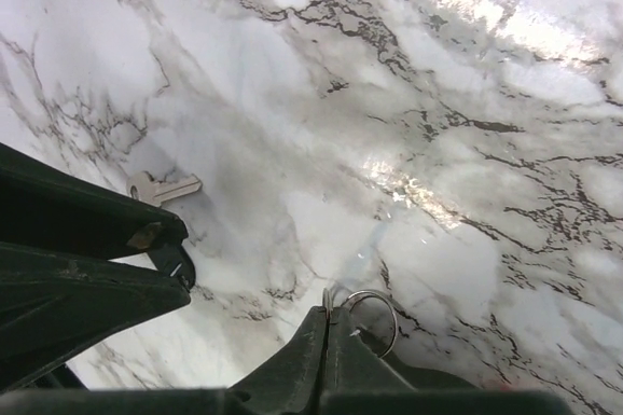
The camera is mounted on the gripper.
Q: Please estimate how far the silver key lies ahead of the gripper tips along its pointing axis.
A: 0.076 m
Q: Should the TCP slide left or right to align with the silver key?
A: left
